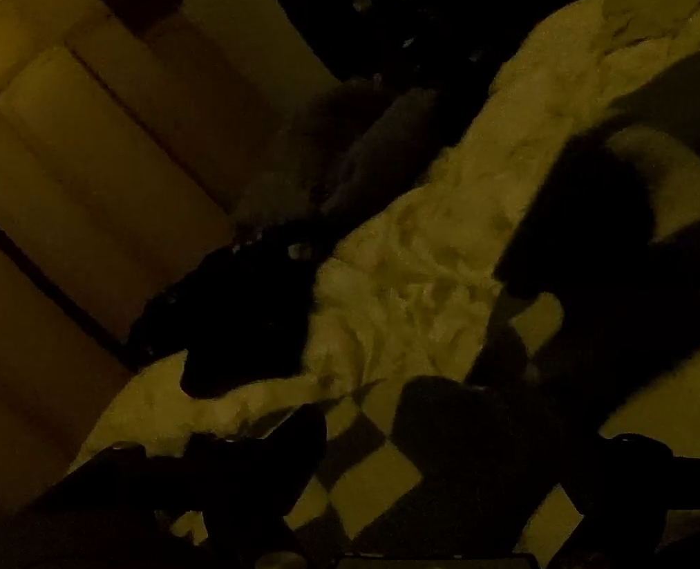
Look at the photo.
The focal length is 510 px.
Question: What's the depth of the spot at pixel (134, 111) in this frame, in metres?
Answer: About 1.986 metres

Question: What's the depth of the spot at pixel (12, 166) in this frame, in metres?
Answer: About 1.609 metres

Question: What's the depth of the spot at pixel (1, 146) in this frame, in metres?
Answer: About 1.591 metres

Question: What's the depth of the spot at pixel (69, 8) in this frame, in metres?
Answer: About 1.871 metres

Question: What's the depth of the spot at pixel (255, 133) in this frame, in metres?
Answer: About 2.443 metres

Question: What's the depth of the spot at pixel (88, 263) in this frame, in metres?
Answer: About 1.722 metres

